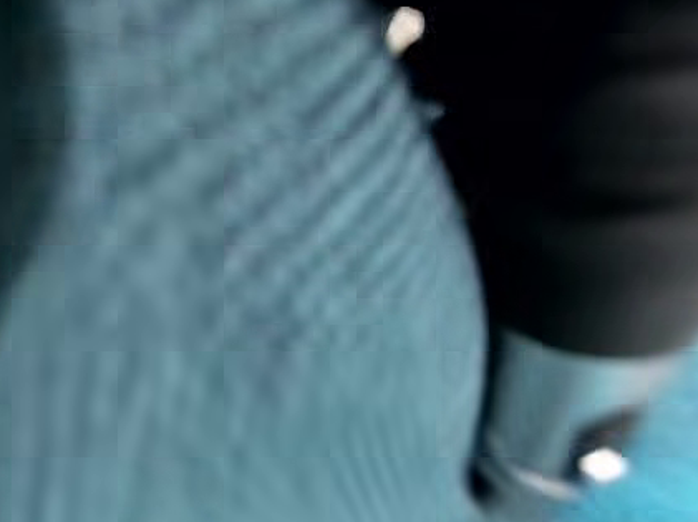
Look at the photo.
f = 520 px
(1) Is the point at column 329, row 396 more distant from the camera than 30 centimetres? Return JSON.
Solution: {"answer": false}
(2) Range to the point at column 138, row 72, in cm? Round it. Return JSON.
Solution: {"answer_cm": 8}
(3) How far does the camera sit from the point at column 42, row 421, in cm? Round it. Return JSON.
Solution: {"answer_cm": 5}
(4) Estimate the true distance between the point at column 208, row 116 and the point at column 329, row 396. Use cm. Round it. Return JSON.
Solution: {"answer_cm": 6}
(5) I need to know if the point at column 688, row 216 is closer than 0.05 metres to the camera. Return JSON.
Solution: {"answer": false}
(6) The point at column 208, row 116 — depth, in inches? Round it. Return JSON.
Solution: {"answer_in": 4}
